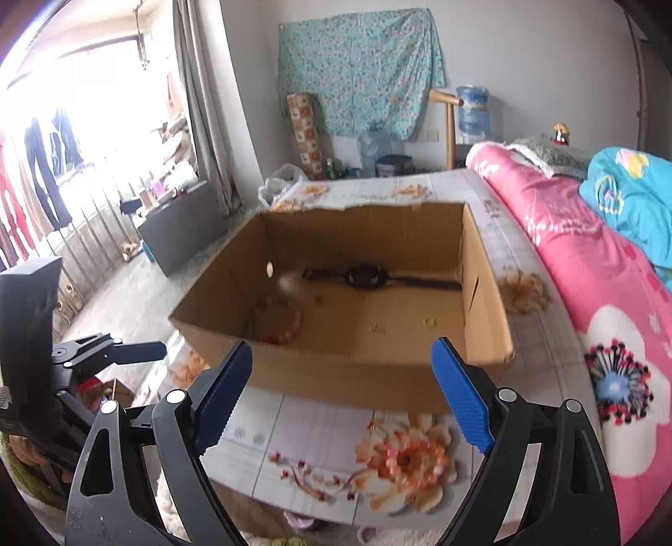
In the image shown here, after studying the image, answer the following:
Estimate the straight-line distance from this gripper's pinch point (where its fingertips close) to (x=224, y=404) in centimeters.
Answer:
6.9

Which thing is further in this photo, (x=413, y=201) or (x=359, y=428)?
(x=413, y=201)

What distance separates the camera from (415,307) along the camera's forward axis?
316 mm

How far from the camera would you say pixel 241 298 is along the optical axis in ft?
1.08

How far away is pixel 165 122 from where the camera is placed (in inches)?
66.20

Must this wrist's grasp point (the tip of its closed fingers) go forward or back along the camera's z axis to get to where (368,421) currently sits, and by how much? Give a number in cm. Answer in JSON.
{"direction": "forward", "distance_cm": 9.0}

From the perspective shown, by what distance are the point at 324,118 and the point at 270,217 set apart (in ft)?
6.26

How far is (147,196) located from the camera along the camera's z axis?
126.2 centimetres

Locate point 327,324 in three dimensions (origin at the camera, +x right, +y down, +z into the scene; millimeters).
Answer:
(-20, 60, 318)

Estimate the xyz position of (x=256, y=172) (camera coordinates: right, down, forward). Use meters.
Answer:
(-0.635, -0.758, 1.709)

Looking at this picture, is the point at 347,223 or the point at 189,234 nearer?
the point at 347,223

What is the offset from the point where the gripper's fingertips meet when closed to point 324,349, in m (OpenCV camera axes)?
(-0.022, 0.048, 0.160)

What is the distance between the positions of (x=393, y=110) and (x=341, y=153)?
0.58 meters

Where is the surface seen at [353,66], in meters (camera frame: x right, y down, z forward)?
(0.081, -1.606, 1.495)

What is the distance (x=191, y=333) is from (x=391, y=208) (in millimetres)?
266

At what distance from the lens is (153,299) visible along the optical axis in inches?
48.12

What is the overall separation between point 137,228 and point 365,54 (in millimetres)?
1972

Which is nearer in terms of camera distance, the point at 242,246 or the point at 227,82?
the point at 242,246

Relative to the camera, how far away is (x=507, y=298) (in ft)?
0.93

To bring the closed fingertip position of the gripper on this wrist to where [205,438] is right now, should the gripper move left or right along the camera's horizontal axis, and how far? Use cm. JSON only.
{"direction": "left", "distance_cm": 4.3}

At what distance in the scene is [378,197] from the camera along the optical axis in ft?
1.95

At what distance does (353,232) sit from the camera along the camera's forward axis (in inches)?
13.73

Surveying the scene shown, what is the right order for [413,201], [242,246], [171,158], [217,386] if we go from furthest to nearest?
[171,158], [413,201], [242,246], [217,386]

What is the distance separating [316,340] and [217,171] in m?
1.81

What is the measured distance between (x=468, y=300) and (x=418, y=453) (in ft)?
0.57

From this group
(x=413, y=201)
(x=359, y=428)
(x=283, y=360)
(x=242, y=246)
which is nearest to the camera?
(x=283, y=360)

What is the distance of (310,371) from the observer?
18.1 centimetres
